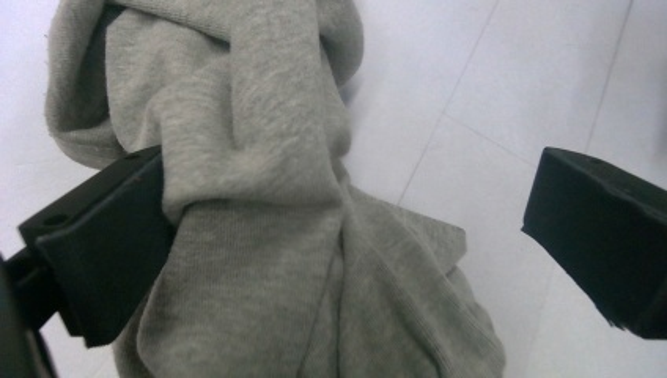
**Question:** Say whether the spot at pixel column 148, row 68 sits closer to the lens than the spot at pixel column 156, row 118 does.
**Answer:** Nope

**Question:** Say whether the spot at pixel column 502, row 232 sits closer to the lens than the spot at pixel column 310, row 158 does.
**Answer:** Nope

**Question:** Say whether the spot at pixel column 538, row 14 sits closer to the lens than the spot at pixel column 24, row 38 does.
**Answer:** Nope

